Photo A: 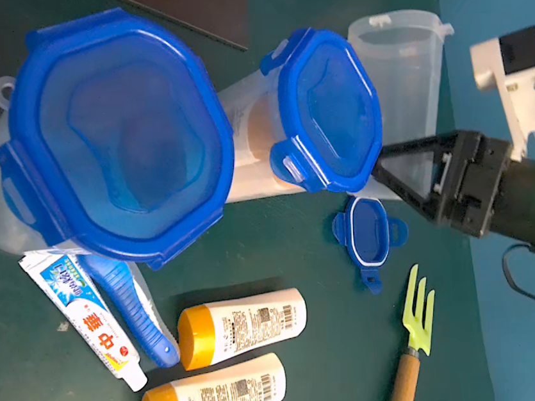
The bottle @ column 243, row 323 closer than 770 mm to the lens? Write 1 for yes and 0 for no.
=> 1
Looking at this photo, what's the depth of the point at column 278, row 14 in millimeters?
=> 428
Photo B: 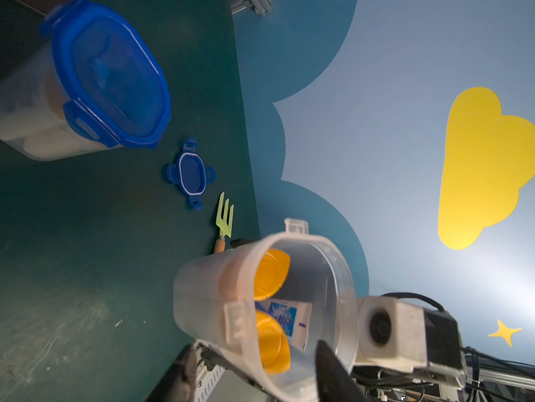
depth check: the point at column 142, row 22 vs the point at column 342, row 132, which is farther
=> point at column 342, row 132
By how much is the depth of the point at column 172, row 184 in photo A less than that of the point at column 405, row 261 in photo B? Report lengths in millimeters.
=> 506
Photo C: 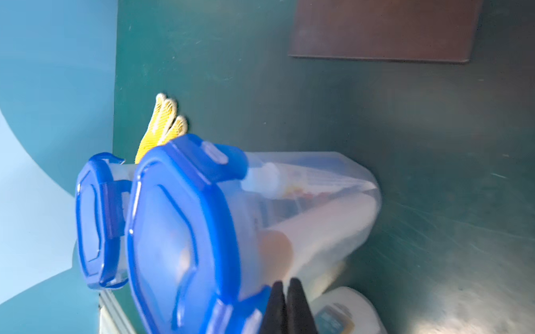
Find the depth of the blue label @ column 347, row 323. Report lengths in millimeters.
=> 184
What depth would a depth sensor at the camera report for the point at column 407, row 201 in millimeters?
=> 183
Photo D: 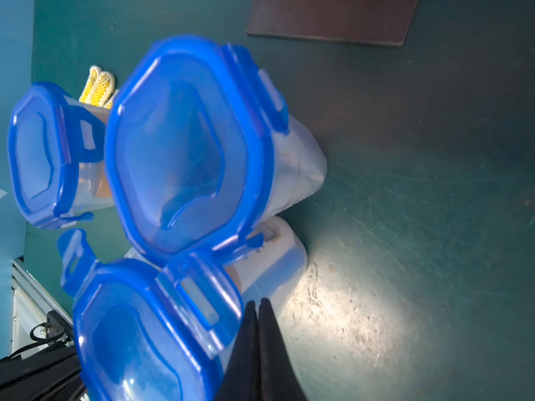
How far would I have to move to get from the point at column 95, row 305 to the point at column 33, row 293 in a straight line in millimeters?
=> 623
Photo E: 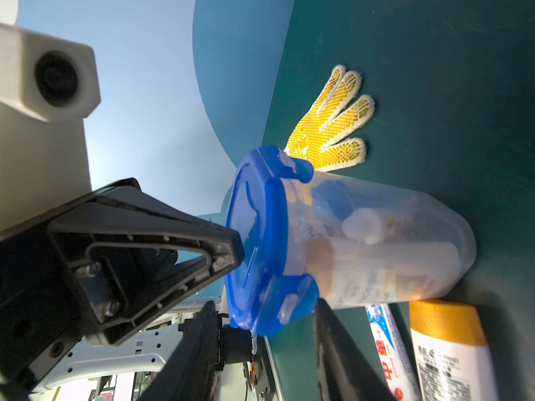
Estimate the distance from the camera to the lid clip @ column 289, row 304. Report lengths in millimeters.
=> 98
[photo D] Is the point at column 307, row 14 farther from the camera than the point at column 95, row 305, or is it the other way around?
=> point at column 307, row 14
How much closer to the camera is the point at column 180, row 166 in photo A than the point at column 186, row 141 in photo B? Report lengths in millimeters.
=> 256
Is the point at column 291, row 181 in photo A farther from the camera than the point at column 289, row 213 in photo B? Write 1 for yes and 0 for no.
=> 0
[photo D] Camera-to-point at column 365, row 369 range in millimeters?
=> 209
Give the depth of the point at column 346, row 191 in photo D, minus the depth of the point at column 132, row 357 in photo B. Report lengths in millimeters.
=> -96
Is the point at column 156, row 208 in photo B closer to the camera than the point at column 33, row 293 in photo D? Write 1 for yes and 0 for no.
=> 1
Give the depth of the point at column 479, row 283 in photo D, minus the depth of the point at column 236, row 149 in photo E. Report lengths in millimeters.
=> -426
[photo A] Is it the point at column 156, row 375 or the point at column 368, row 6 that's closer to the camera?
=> point at column 156, row 375
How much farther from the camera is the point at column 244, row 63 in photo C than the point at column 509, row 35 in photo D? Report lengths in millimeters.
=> 144
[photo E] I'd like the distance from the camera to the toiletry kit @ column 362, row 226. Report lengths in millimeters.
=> 120
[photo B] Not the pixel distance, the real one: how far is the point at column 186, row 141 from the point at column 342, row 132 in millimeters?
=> 420
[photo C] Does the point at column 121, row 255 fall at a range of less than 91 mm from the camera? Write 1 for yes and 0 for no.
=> 0
